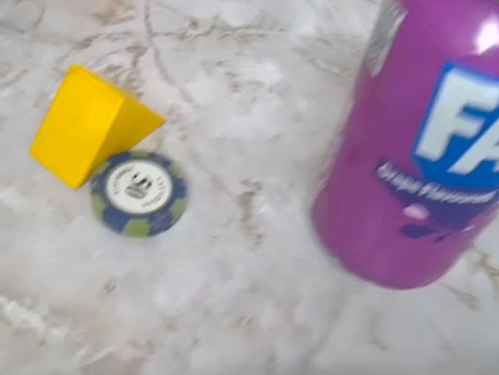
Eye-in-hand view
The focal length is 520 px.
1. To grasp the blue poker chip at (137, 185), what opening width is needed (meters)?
0.039 meters wide.
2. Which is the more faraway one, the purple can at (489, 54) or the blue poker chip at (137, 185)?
The blue poker chip.
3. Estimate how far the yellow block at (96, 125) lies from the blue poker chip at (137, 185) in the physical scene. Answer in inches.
They're about 1.1 inches apart.
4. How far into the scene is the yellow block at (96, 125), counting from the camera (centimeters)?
Around 21.2 centimeters.
